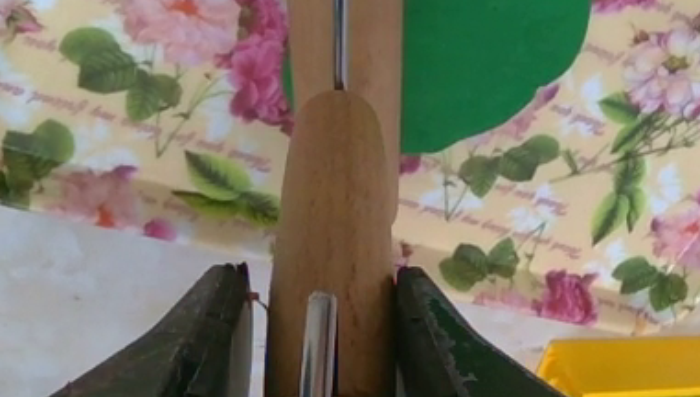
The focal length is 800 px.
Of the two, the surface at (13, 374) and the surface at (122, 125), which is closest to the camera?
Going with the surface at (122, 125).
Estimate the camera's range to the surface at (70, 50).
221 mm.
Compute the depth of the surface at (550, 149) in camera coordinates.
The surface at (550, 149) sits about 283 mm away.
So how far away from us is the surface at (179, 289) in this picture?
Depth: 285 mm.
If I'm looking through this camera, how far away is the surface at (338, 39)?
193 mm.
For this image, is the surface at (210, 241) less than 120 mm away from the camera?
No
